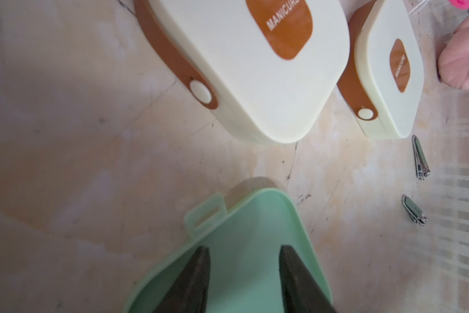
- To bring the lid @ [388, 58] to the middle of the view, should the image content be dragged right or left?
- Left
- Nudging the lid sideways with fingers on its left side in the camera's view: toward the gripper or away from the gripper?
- Away from the gripper
